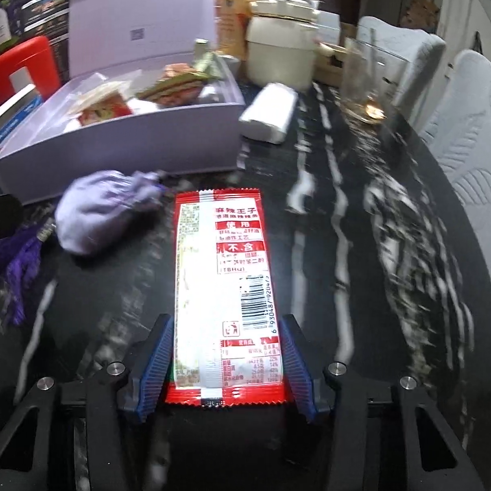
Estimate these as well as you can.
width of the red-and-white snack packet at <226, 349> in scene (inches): 1.9
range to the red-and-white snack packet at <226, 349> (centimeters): 10.5
